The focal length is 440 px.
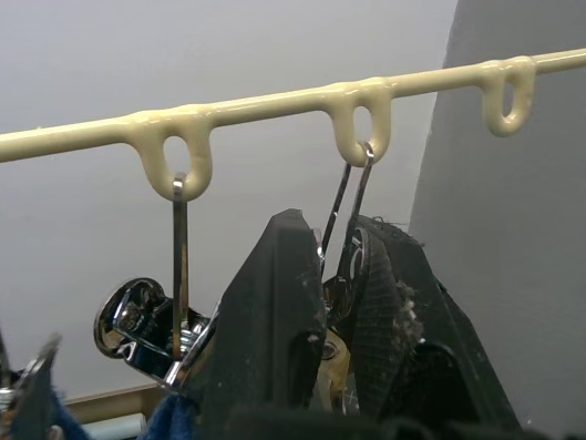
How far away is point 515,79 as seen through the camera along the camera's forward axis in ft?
0.423

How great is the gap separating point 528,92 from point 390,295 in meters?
0.120

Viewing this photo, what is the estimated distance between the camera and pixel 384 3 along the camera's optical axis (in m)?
0.739

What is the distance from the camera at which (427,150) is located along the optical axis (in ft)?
3.047

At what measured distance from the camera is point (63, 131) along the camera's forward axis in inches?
3.84

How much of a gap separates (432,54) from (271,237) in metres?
0.831

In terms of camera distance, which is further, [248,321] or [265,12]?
[265,12]

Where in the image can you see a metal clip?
(345, 259)

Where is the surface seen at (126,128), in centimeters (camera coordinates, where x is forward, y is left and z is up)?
(9.6, 3.7, 2.0)

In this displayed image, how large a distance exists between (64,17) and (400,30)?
0.542 m

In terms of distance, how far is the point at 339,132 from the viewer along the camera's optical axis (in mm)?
117

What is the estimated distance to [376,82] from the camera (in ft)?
0.360

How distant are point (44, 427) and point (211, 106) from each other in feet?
0.406

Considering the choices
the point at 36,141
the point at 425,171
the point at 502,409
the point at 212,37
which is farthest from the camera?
the point at 425,171

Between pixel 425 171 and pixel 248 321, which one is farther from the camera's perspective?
pixel 425 171

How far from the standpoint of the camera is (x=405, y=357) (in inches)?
2.62

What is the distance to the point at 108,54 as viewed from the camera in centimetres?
63.0

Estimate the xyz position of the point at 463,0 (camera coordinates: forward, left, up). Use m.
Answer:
(0.768, -0.306, 0.394)
